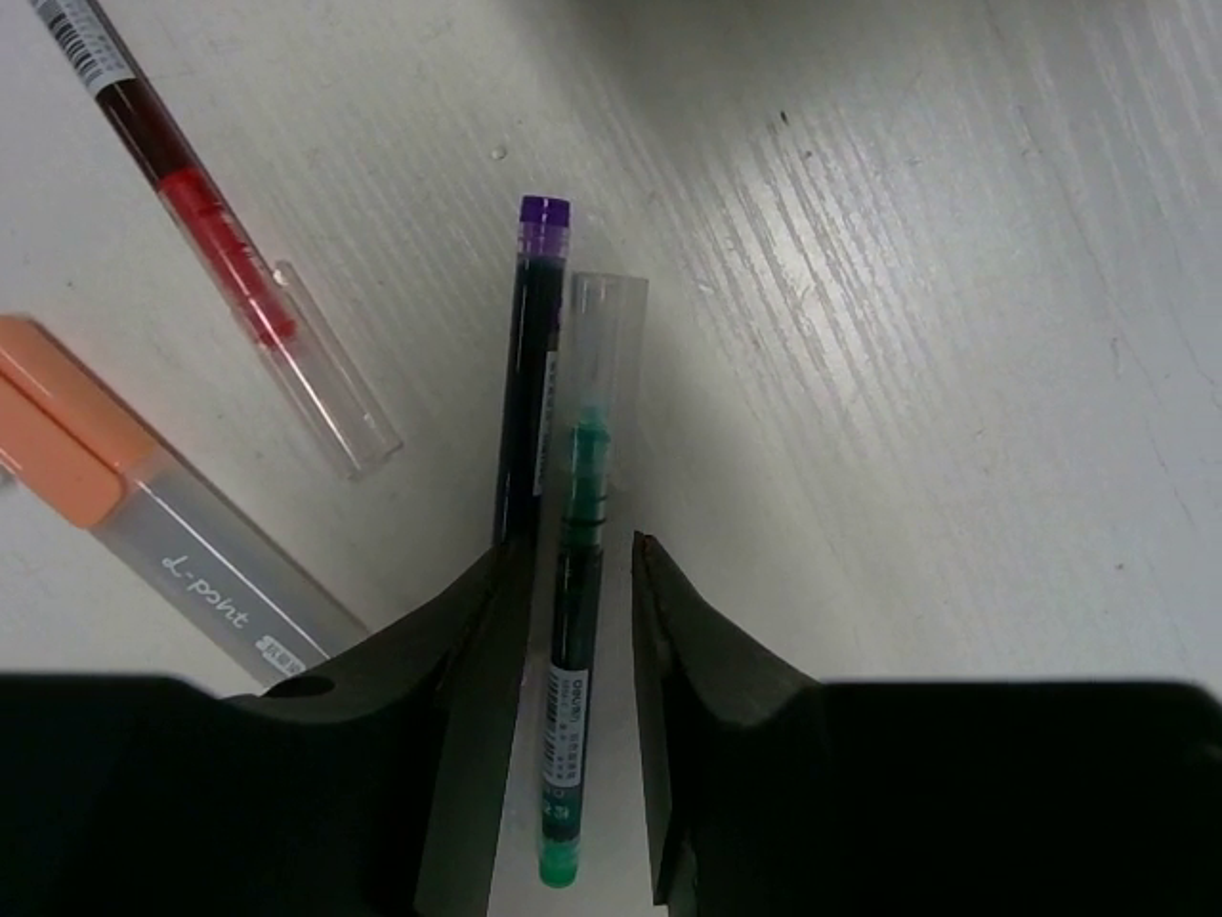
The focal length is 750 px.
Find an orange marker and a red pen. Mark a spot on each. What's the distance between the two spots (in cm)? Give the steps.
Orange marker: pixel (73, 444), depth ≈ 14.7 cm
Red pen: pixel (270, 300), depth ≈ 14.9 cm
Gap across the image ≈ 4.8 cm
Depth gap = 14.9 - 14.7 = 0.2 cm
Straight-line distance = √(gap across the image² + depth gap²) = √(4.8² + 0.2²) = 4.8 cm
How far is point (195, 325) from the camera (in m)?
0.155
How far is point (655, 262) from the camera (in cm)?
14.7
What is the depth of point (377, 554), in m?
0.165
